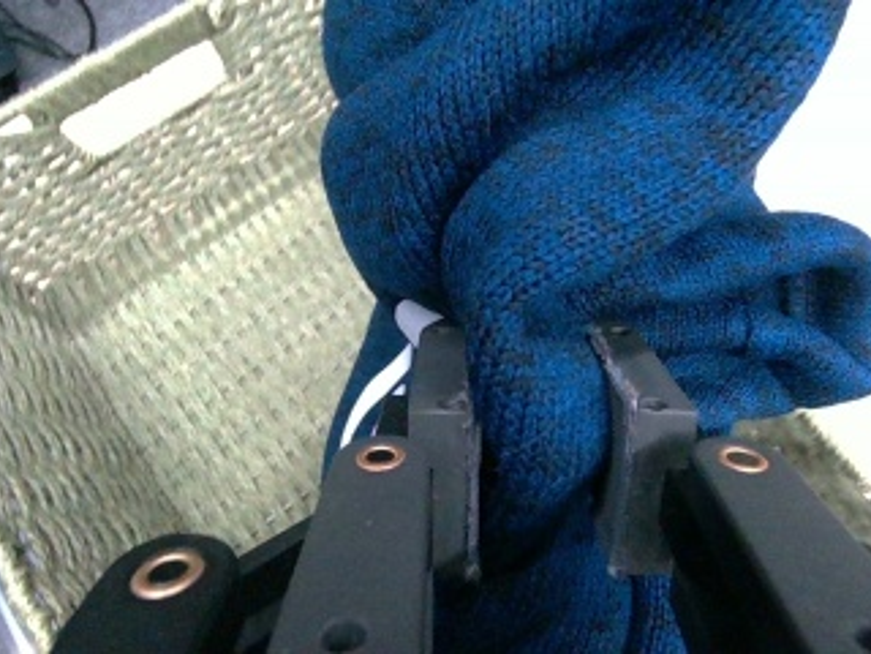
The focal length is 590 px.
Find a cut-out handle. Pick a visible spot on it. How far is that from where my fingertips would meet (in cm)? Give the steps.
Where the fingertips would meet: at (524, 366), depth ≈ 11.4 cm
Cut-out handle: at (142, 110), depth ≈ 29.2 cm
Forward = object depth − fingertip depth = 29.2 − 11.4 = 17.8 cm
Right of the fingertips ≈ -17.4 cm
Down from the fingertips ≈ -11.6 cm
Straight-line distance = √(forward² + right² + down²) = √(17.8² + (-17.4)² + (-11.6)²) = 27.5 cm
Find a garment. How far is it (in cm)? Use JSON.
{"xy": [605, 257], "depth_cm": 8.4}
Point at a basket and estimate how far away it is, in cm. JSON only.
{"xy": [102, 314], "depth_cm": 34.6}
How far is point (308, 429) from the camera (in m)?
0.326
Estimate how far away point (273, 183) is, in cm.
36.3
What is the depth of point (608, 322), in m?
0.103
